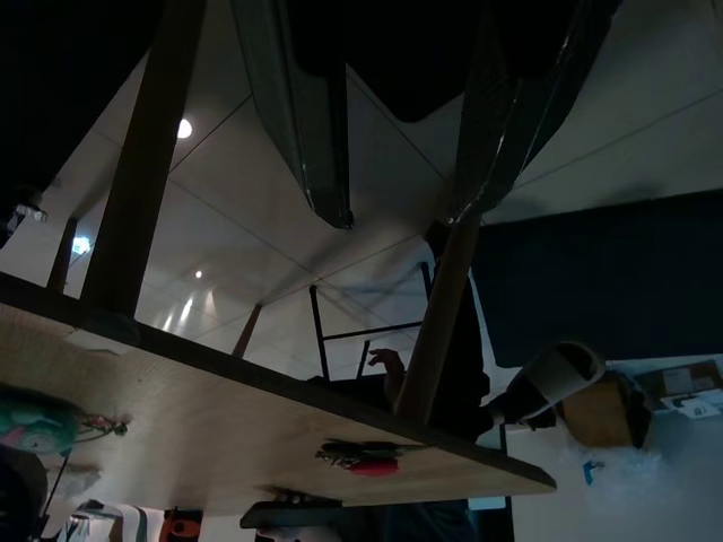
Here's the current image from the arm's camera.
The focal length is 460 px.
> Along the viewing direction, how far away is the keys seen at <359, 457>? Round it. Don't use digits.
Fifty-five centimetres
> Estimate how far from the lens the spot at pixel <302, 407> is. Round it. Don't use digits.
Forty centimetres
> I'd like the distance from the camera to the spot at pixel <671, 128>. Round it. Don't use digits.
Ninety-four centimetres
